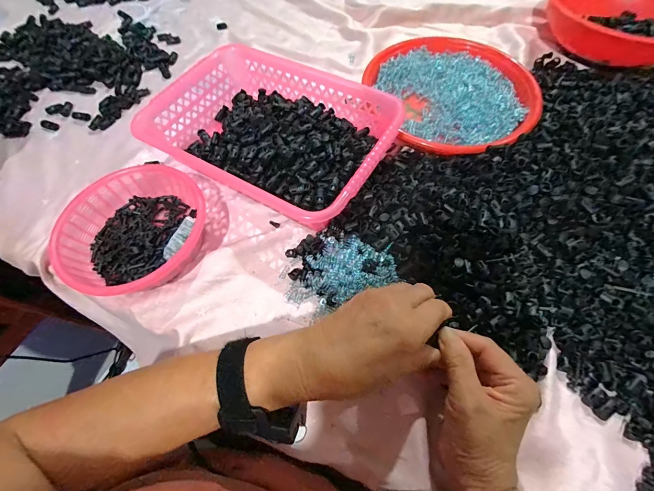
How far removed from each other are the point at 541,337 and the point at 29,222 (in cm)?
64.0

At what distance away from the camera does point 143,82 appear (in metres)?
0.561

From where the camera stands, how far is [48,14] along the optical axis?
2.240ft

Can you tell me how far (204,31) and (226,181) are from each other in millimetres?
420

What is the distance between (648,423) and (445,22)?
67.3 cm

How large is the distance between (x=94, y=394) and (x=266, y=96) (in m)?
0.432

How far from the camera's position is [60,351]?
2.141 feet

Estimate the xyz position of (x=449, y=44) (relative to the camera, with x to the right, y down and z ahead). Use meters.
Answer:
(0.204, -0.336, 0.528)

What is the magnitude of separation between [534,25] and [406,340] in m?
0.661

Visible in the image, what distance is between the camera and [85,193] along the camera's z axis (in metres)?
0.388

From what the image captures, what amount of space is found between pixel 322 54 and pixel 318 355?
544 mm

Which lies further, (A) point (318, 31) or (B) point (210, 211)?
(A) point (318, 31)

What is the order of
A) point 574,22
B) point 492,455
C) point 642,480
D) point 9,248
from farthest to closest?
point 574,22 → point 9,248 → point 642,480 → point 492,455

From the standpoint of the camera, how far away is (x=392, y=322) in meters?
0.235

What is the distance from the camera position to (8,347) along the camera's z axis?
564mm

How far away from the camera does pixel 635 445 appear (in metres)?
0.279

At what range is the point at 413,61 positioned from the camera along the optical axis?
517 mm

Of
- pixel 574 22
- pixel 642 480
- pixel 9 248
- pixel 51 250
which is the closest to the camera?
pixel 642 480

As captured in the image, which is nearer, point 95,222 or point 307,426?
point 307,426

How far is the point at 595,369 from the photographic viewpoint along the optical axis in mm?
304

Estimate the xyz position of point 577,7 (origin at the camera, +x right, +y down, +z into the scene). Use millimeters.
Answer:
(441, -418, 556)

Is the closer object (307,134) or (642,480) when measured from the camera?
(642,480)

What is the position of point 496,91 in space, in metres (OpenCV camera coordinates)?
(0.247, -0.223, 0.461)
